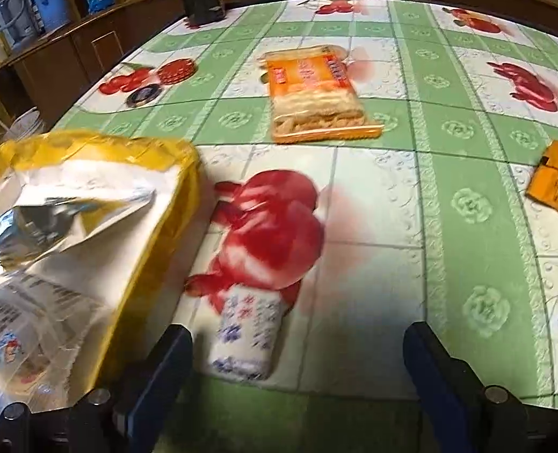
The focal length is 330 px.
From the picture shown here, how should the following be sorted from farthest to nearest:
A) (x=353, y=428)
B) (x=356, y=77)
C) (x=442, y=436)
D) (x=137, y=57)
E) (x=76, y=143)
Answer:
1. (x=137, y=57)
2. (x=356, y=77)
3. (x=76, y=143)
4. (x=353, y=428)
5. (x=442, y=436)

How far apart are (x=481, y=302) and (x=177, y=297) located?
0.131 m

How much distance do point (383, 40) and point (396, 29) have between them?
46mm

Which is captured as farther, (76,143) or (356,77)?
(356,77)

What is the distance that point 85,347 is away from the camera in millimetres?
104

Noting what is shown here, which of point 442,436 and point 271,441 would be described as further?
point 271,441

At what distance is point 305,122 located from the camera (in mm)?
187

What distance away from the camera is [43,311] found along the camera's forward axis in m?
0.098

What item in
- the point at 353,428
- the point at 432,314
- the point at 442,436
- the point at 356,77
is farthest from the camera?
the point at 356,77

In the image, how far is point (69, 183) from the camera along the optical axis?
0.186m

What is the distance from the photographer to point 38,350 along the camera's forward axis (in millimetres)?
84

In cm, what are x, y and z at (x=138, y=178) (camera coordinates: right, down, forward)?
(-7.6, -2.6, 16.7)

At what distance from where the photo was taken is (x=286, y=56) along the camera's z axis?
0.231 meters

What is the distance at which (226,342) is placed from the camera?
0.111 meters

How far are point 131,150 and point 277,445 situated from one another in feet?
0.507

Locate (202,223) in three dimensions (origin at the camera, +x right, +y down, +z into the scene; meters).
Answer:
(-0.036, -0.002, 0.154)

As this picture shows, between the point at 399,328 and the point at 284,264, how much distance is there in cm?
5.6

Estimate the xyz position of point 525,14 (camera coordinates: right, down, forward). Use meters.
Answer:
(0.828, -0.750, 0.720)

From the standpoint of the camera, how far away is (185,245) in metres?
0.139

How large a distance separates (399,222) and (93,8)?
1451mm

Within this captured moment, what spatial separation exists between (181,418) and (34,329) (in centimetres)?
6.5

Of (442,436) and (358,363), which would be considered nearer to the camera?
(442,436)

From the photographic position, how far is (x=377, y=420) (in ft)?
0.323
